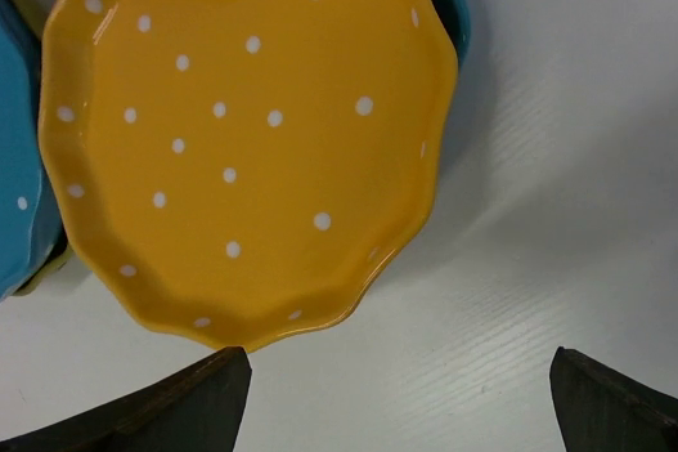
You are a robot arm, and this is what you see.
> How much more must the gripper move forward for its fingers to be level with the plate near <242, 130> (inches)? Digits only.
4.2
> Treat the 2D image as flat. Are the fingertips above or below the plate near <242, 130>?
below
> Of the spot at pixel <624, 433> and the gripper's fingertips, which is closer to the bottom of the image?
the spot at pixel <624, 433>
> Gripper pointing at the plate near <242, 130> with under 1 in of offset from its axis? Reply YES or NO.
NO
